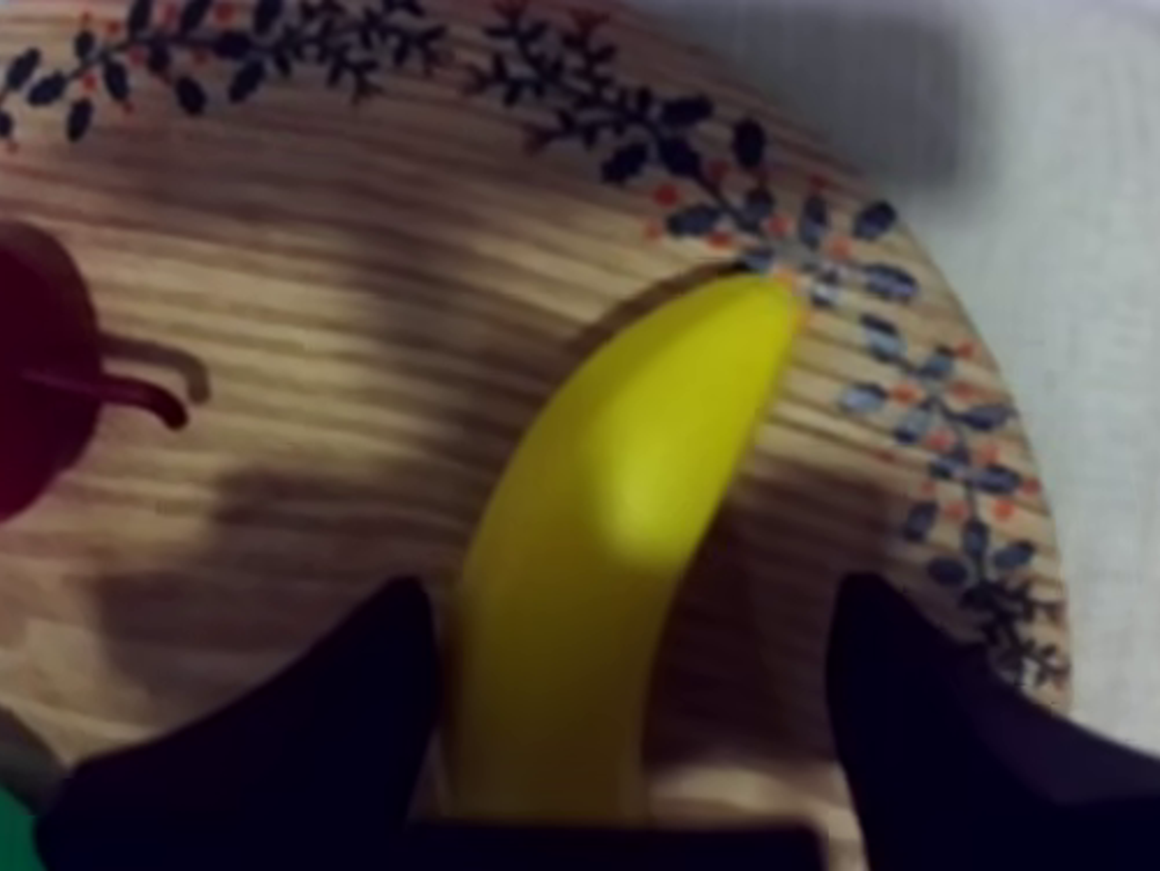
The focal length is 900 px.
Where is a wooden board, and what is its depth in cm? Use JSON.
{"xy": [371, 195], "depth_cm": 12.9}
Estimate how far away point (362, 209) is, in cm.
13.0
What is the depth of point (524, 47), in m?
0.12
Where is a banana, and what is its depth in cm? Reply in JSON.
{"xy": [619, 473], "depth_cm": 11.7}
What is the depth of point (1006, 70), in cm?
14.4
